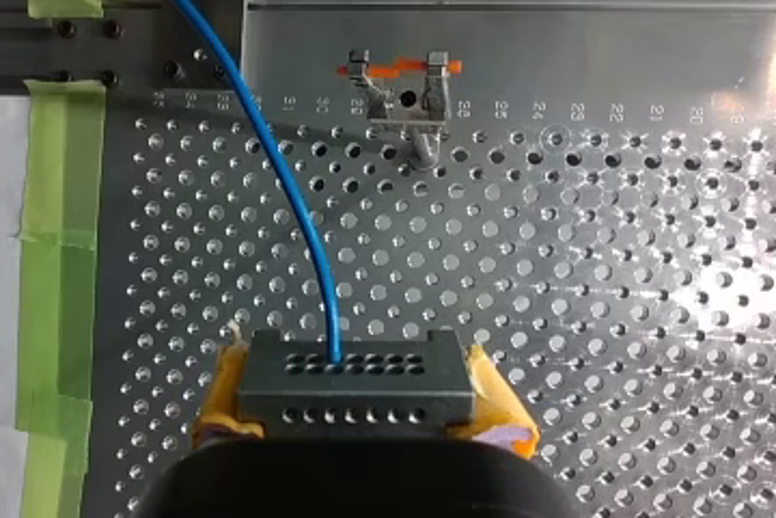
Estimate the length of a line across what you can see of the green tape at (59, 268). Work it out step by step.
Physical size ≈ 4.8 cm
Edges: (19, 297), (93, 300)
Size in the image = √((93 − 19)² + (300 − 297)²) = 74 px
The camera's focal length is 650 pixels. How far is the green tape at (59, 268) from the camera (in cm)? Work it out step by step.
Depth = focal length × physical size ÷ size in the image = 650 × 4.8 ÷ 74 = 42.2 cm
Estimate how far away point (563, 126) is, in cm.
35.2
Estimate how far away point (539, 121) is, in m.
0.35
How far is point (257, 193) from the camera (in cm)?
38.0
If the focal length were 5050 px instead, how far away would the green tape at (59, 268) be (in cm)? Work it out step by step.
Depth = focal length × physical size ÷ size in the image = 5050 × 4.8 ÷ 74 = 327.6 cm
